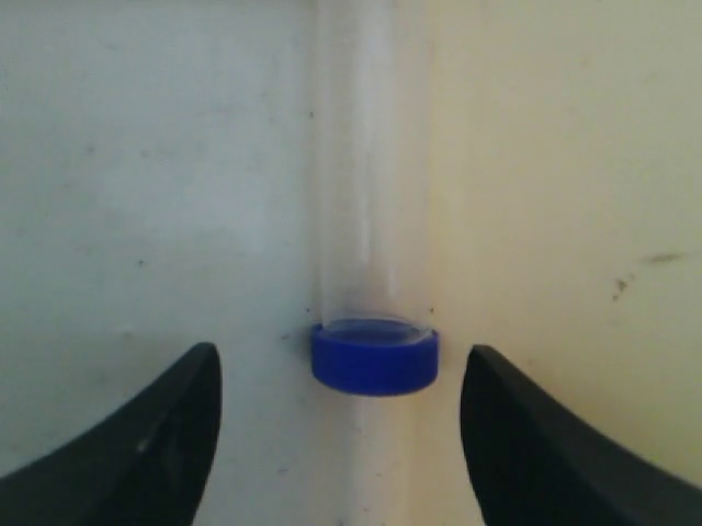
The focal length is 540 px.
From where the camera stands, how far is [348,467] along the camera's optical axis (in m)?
0.154

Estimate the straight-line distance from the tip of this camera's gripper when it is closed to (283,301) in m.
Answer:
0.031

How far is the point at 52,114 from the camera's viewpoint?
0.116m

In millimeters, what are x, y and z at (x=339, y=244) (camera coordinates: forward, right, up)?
(145, -3, -1)

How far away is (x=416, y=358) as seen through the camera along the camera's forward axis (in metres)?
0.124

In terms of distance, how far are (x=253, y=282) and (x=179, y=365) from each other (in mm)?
38

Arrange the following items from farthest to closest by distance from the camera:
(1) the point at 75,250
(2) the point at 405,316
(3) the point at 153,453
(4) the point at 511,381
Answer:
(2) the point at 405,316 → (1) the point at 75,250 → (4) the point at 511,381 → (3) the point at 153,453

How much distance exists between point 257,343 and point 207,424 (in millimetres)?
35

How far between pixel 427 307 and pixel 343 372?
3.7 centimetres

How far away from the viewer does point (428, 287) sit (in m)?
0.147

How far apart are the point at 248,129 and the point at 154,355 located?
0.059 m

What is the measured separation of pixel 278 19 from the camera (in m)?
0.133

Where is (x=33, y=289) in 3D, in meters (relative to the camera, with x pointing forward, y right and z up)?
(0.118, -0.068, -0.011)

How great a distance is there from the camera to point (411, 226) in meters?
0.149

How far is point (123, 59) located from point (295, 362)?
8.4cm

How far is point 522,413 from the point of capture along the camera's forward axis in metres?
0.090

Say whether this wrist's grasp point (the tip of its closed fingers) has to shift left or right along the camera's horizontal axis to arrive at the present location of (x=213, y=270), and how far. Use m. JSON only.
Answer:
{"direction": "left", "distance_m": 0.033}

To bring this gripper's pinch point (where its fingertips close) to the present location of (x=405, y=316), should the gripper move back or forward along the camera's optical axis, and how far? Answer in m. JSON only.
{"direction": "forward", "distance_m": 0.028}

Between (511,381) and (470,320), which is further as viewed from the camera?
(470,320)

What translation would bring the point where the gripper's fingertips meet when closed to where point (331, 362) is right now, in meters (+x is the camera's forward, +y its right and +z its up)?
(0.007, -0.004, 0.003)

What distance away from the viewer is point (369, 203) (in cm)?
14.5

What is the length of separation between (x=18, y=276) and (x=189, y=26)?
0.067 metres

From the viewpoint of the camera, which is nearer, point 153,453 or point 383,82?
point 153,453

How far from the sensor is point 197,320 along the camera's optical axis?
5.20 inches

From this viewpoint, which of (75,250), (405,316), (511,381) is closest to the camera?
(511,381)

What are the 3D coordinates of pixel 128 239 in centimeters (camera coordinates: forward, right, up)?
(12.4, -5.0, 0.0)

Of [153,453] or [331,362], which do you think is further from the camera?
[331,362]
